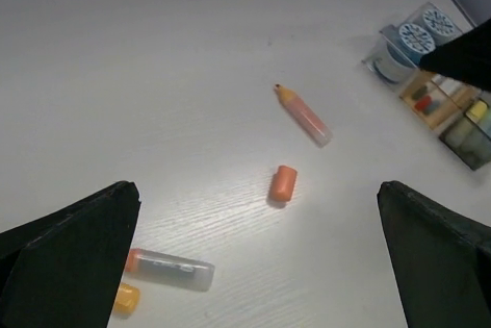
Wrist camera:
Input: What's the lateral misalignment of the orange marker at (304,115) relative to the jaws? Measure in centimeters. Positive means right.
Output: +4.7
